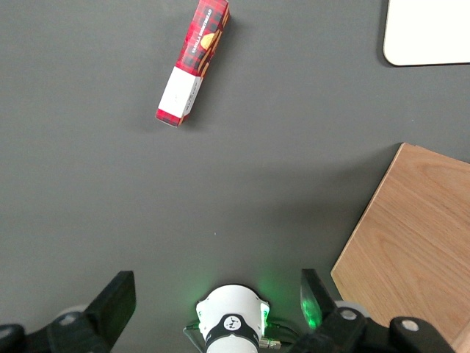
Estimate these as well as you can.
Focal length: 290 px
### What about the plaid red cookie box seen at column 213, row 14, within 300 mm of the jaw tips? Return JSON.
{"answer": false}

